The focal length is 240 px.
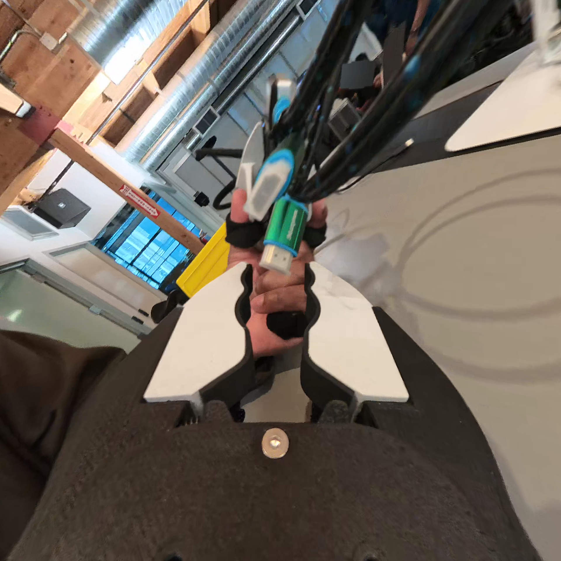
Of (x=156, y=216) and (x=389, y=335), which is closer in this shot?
(x=389, y=335)

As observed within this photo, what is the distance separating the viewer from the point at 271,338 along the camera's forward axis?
0.623ft

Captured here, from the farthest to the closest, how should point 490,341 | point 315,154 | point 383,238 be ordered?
point 383,238
point 490,341
point 315,154

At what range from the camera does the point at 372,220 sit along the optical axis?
0.294 meters

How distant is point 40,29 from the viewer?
2124mm

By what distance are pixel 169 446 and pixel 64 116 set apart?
3579 millimetres

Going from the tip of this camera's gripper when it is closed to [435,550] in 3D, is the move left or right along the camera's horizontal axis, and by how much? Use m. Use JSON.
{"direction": "right", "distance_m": 0.025}

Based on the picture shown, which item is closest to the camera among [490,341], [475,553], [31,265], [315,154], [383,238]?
[475,553]

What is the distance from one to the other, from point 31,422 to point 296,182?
374 millimetres

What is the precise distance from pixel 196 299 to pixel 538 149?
0.270m

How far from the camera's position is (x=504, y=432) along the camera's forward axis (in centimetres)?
10.0

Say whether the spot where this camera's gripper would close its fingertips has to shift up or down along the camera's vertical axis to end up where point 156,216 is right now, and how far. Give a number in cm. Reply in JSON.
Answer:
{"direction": "up", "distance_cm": 75.9}

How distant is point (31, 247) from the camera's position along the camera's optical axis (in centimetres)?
278.8

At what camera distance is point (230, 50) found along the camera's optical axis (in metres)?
4.005

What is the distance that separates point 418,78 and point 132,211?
605.7cm

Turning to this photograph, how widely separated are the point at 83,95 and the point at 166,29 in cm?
187.0

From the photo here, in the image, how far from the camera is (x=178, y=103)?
398.8cm

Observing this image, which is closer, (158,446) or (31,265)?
(158,446)

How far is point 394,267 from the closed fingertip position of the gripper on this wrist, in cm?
12.5

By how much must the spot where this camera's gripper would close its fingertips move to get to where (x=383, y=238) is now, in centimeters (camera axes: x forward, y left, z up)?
(10.9, -11.2, 3.6)

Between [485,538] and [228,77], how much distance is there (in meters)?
6.200

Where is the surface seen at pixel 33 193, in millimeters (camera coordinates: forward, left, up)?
(3365, 3528, 1239)

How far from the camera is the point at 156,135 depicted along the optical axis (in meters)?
4.121

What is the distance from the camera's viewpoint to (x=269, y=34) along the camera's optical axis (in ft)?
15.240

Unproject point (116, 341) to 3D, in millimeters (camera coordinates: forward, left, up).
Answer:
(2867, 1995, -742)

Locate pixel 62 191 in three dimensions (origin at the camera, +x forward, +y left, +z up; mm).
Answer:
(3549, 3289, 1337)

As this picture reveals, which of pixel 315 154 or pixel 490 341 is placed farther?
pixel 490 341
